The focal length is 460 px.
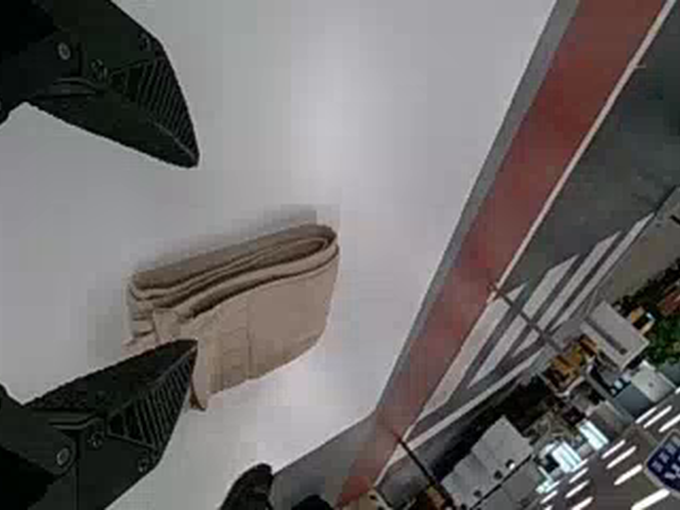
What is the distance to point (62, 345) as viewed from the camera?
15.30 inches

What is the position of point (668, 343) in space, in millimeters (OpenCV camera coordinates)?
(6281, 1691, 8373)

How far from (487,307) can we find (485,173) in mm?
1817

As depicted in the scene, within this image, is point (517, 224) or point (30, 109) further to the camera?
point (517, 224)

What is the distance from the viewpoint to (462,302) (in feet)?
11.47

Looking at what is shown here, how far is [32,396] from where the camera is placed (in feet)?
1.34

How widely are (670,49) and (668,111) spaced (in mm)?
870

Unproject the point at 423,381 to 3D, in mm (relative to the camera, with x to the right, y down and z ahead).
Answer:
(800, 1200, 4329)

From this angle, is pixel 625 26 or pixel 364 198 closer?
pixel 364 198

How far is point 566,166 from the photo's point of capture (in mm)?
2906

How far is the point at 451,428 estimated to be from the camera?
6820mm

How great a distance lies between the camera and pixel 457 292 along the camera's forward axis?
10.828 feet

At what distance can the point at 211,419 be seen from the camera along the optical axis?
0.63 metres

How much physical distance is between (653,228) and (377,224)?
22.529 ft

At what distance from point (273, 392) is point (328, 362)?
97 millimetres

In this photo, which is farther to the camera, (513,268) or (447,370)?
(447,370)

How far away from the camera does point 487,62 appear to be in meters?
0.45

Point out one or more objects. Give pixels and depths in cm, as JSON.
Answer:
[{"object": "towel", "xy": [273, 319], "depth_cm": 49.0}]
